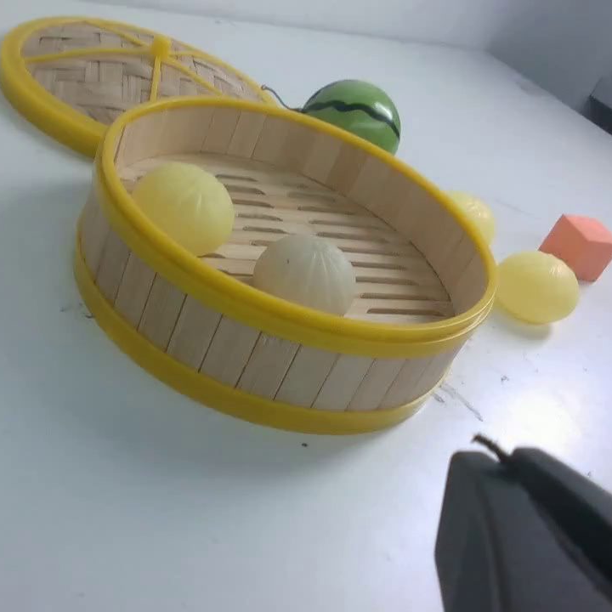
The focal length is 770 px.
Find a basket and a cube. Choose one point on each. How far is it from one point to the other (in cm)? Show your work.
Basket: at (246, 298), depth ~ 32.6 cm
Cube: at (581, 245), depth ~ 56.9 cm
Gap in the image plane ~ 26.6 cm
Depth gap = 56.9 - 32.6 = 24.3 cm
Straight-line distance = sqrt(gap in the image plane**2 + depth gap**2) = sqrt(26.6**2 + 24.3**2) = 36.0 cm
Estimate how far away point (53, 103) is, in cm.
51.0
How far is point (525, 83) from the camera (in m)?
1.084
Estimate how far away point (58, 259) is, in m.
0.414
